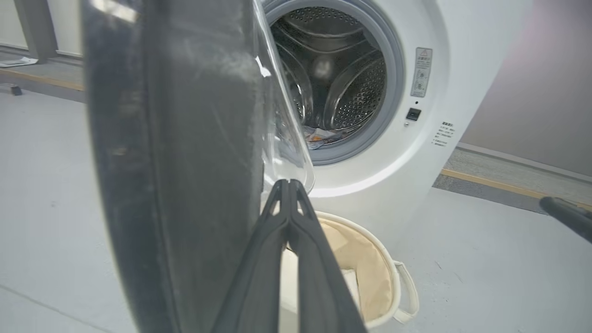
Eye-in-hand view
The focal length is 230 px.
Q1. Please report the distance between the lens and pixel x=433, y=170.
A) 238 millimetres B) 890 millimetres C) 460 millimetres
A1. C

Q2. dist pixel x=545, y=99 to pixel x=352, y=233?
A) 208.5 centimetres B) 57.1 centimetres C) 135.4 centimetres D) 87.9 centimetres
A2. C

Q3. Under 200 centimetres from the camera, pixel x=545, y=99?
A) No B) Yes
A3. B

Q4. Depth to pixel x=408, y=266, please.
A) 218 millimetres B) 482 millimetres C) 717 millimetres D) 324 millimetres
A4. C

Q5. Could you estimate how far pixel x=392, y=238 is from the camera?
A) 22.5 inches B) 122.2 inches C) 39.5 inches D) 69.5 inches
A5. A

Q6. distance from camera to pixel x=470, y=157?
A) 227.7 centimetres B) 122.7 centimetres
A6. B

